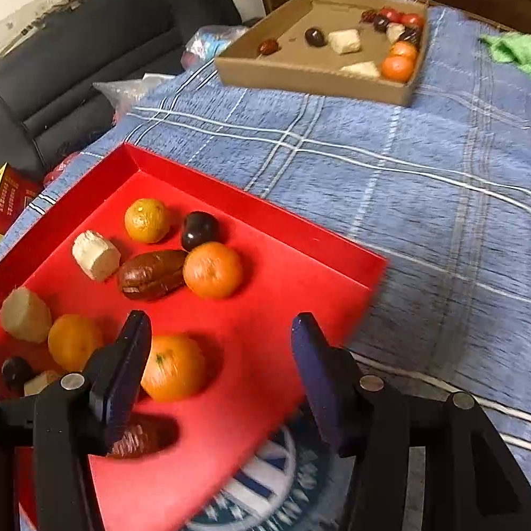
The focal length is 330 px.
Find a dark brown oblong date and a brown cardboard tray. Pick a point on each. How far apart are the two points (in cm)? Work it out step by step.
Dark brown oblong date: pixel (148, 275), depth: about 18.9 cm
Brown cardboard tray: pixel (299, 66), depth: about 26.8 cm
Difference in the image plane: about 21.3 cm
Depth difference = 26.8 - 18.9 = 7.9 cm
Total distance = sqrt(difference in the image plane^2 + depth difference^2) = sqrt(21.3^2 + 7.9^2) = 22.7 cm
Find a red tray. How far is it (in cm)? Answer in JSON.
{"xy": [299, 266], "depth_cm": 19.1}
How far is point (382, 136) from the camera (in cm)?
23.7
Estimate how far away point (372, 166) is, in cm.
22.2
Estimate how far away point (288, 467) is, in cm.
12.4
